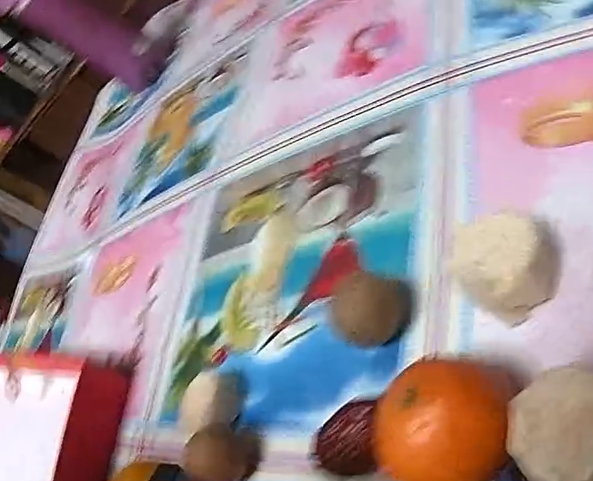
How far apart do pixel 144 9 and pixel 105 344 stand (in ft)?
4.28

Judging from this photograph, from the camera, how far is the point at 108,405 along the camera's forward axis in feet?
0.78

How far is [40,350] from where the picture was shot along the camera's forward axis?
0.37 m

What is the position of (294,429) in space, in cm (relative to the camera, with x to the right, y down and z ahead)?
(-0.1, 6.0, 16.3)

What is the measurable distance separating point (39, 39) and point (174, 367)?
5.742ft

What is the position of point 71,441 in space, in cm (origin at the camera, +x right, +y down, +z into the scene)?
(-10.7, 8.9, 21.8)

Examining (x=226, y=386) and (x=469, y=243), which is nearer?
(x=469, y=243)

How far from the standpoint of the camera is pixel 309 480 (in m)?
0.15

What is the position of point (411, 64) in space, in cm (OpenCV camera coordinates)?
(4.8, -7.8, 21.9)

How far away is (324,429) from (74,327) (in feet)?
0.86

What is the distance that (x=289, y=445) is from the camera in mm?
161

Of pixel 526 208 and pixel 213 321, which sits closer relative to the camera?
pixel 526 208

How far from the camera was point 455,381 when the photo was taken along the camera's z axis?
0.11 metres

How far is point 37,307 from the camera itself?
0.41 m

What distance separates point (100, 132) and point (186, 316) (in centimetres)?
36.5

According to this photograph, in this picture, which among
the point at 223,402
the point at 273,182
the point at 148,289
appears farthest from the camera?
the point at 148,289

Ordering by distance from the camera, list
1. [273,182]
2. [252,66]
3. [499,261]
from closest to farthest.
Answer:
[499,261] < [273,182] < [252,66]

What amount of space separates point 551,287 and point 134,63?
481 millimetres

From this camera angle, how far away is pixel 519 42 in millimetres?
181

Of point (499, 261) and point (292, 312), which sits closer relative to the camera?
point (499, 261)

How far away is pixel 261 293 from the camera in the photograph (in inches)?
8.25

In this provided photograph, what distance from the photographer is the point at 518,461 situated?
9.0 centimetres
